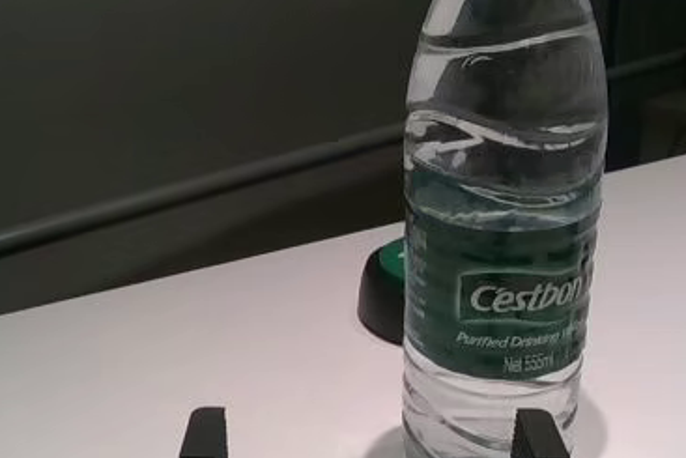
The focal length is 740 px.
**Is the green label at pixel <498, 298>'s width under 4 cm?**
No.

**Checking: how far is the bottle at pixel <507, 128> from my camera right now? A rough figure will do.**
Approximately 21 cm.

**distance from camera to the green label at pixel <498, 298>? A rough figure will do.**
I'd estimate 23 cm.

